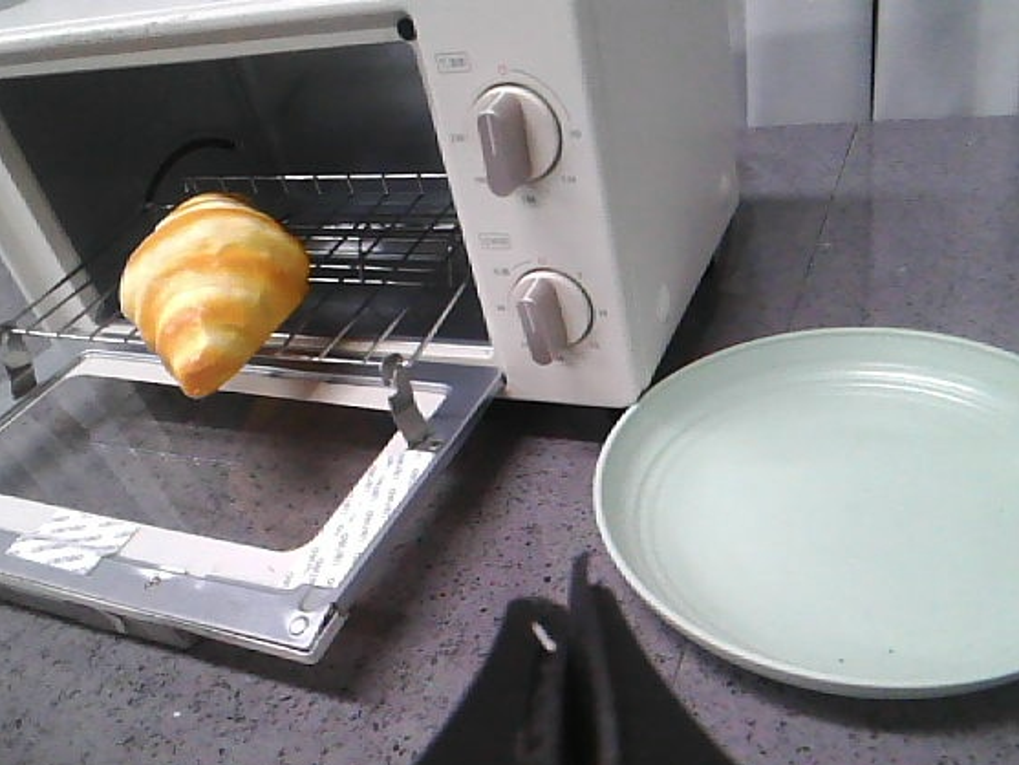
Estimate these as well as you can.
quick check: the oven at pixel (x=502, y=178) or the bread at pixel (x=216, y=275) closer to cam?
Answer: the oven
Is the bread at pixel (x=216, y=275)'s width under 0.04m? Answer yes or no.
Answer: no
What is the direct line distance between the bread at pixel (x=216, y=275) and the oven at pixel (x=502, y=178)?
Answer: approx. 13.7cm
